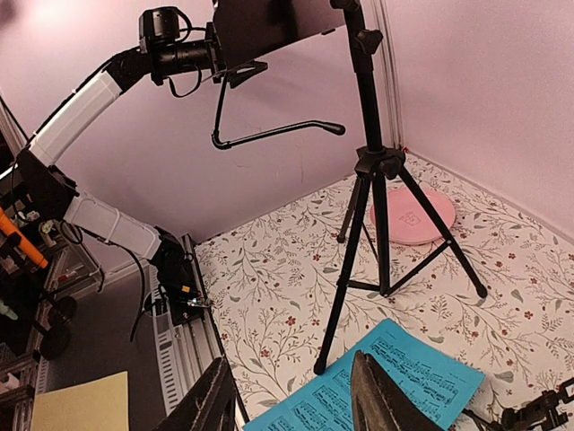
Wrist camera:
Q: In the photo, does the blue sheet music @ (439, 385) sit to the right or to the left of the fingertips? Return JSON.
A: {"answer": "right"}
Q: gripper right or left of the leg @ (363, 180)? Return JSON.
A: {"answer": "left"}
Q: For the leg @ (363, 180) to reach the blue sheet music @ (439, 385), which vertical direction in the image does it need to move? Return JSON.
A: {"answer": "down"}
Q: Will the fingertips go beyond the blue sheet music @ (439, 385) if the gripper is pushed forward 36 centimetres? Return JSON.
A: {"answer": true}
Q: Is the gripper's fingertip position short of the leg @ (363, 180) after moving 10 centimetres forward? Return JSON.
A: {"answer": true}
